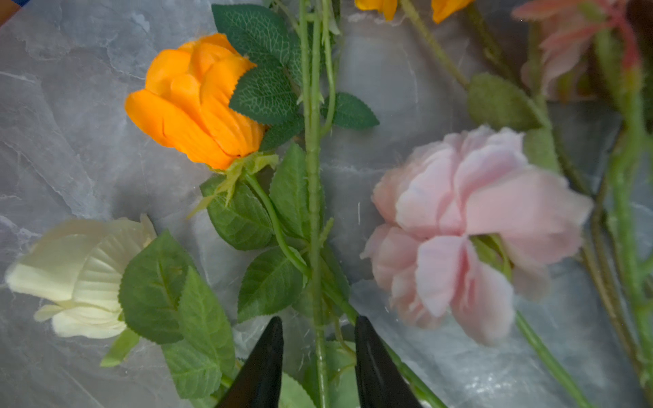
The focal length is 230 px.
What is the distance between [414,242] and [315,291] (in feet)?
0.187

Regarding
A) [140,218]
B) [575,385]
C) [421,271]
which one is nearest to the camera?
[421,271]

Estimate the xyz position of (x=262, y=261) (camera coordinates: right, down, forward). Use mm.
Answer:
(-32, 35, 132)

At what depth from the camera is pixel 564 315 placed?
0.338ft

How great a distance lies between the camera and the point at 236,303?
0.456ft

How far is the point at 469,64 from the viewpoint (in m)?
0.120

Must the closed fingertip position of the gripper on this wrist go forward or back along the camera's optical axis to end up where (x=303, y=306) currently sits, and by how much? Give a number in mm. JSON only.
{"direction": "forward", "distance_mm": 34}

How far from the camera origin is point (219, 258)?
0.474 feet

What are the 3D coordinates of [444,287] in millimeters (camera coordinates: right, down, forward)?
(41, 28, 76)

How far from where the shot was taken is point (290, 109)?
4.99 inches

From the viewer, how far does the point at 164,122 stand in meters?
0.110

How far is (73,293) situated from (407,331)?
6.60 inches

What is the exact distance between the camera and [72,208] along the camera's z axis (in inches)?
7.20

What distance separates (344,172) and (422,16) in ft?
0.300

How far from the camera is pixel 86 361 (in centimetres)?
16.8

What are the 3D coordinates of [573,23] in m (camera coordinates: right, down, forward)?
(0.083, -0.053, 0.074)

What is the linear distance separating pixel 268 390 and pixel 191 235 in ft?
0.364

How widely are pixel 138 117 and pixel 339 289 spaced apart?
0.125 metres

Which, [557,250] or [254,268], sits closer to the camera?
[557,250]

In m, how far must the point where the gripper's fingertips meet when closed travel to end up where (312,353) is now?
0.045

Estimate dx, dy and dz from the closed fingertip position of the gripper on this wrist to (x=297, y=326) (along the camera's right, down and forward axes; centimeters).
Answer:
(-1.1, 1.8, 3.5)

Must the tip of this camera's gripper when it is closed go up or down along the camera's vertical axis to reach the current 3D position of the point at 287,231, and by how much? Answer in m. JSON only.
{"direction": "up", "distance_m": 0.033}

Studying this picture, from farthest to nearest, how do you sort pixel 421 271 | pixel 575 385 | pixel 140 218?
pixel 140 218 > pixel 575 385 > pixel 421 271

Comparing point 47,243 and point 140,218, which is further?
point 140,218

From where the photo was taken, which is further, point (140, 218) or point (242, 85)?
point (140, 218)

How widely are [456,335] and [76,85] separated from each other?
1.056ft

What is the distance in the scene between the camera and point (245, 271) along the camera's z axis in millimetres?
139
